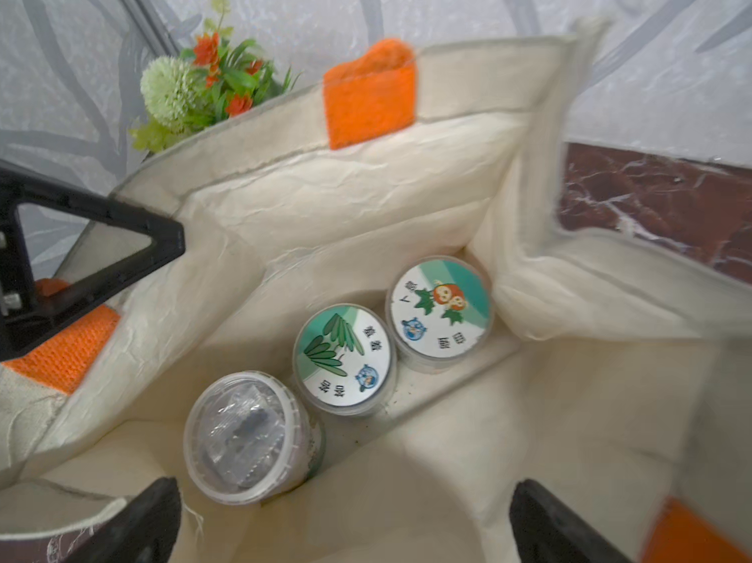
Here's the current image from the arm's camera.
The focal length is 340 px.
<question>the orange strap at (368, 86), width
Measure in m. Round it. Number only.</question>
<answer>0.04</answer>
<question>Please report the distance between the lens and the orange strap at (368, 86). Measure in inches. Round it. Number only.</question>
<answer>5</answer>
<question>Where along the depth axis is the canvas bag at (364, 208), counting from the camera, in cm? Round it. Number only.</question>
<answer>21</answer>
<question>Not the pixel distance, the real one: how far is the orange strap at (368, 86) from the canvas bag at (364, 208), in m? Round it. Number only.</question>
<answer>0.07</answer>
